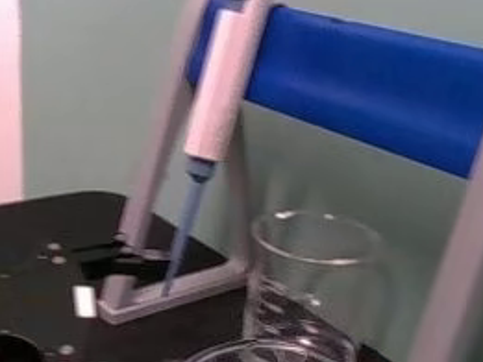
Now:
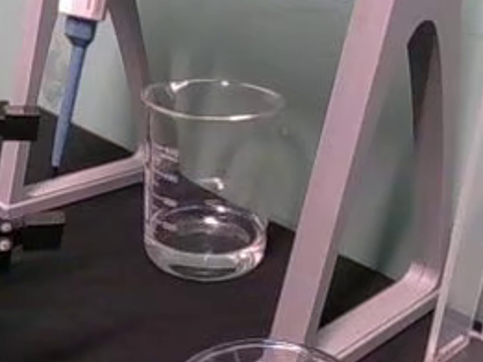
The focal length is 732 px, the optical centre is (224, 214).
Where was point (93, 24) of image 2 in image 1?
[214, 164]
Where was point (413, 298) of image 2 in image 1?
out of view
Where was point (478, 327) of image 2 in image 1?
out of view
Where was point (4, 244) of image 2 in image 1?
out of view
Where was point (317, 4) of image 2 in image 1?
hidden
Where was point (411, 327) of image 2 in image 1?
out of view
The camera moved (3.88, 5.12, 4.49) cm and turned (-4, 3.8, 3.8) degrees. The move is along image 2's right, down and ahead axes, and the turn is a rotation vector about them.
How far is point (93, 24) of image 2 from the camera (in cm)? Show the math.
Same point in image 1: (214, 164)
Lens distortion: small
With the camera's turn undone = (214, 164) rotated by (4, -3.8, -3.8) degrees = (160, 115)
Parallax in y = 115 - 24 = 91 px
Pixels from centre = 115 - 214 = -99 px
Depth = (focal length * move down - pixels from centre * move ahead) / parallax = (732 * 5.12 - (-99) * 4.49) / 91 = (3747.84 - (-444.51)) / 91 = 4192.35 / 91 = 46.1 cm
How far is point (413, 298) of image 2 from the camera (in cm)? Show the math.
Same point in image 1: out of view, so can't triangulate
Depth by eye: about 45.6 cm
